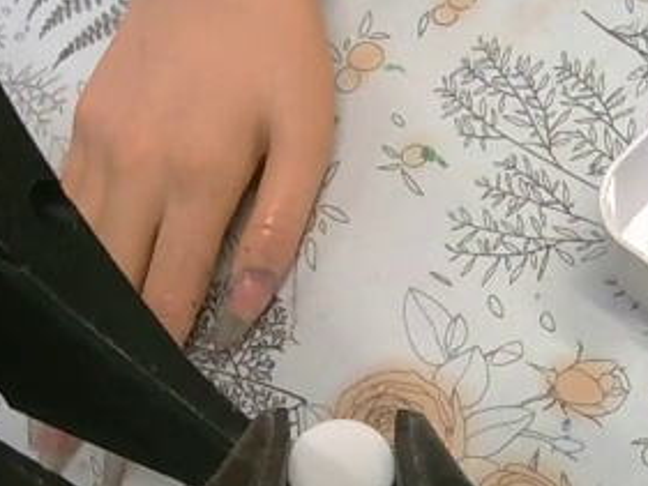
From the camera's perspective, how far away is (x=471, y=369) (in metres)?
0.251

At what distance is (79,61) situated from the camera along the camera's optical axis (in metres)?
0.352

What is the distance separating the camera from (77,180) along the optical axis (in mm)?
295

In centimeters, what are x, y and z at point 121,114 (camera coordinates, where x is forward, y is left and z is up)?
(28.4, 6.2, 3.9)

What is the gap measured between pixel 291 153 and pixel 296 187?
10 mm

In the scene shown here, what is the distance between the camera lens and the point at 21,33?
368 millimetres

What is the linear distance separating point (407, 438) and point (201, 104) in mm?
170

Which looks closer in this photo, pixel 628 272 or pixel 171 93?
pixel 628 272

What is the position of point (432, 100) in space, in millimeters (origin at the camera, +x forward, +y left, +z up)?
(291, -34, 45)

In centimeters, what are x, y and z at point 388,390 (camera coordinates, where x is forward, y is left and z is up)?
(25.7, -1.9, -4.2)

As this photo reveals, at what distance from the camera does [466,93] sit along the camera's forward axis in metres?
0.287

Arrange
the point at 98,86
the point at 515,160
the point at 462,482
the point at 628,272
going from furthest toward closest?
the point at 98,86 → the point at 515,160 → the point at 628,272 → the point at 462,482

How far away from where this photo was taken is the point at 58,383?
174 mm

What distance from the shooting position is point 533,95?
279mm

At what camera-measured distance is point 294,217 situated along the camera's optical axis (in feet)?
0.903

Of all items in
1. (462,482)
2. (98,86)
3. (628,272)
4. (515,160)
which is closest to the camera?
(462,482)

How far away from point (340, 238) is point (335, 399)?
51 mm

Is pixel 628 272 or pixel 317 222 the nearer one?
pixel 628 272

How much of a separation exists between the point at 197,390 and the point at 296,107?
0.130m

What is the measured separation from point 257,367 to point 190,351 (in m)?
0.024

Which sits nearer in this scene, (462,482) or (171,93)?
(462,482)

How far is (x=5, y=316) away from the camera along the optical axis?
0.528 feet

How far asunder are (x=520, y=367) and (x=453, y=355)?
19 millimetres
